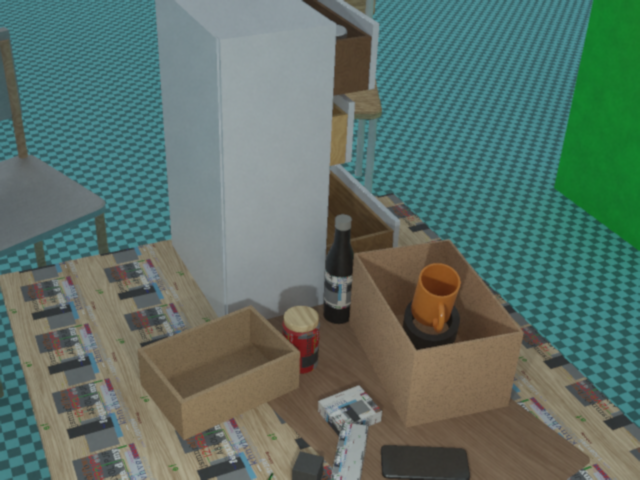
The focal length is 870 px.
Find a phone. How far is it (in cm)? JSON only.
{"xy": [424, 463], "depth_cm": 143.2}
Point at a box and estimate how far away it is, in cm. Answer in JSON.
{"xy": [349, 409], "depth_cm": 150.6}
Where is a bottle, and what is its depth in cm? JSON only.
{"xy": [339, 274], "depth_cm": 167.9}
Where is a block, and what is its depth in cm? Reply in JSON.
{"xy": [308, 467], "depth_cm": 137.4}
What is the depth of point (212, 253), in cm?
168.9
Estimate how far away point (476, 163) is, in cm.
364.5
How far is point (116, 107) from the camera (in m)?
3.98
